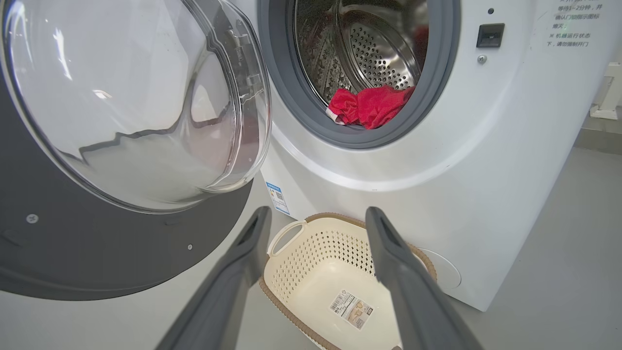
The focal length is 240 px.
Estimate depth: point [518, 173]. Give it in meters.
0.270 meters
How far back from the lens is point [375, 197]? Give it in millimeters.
449 millimeters
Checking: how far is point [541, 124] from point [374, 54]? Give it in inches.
23.5 inches
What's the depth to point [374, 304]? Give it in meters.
0.514 meters
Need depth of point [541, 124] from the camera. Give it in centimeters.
23.1 centimeters
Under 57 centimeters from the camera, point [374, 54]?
No
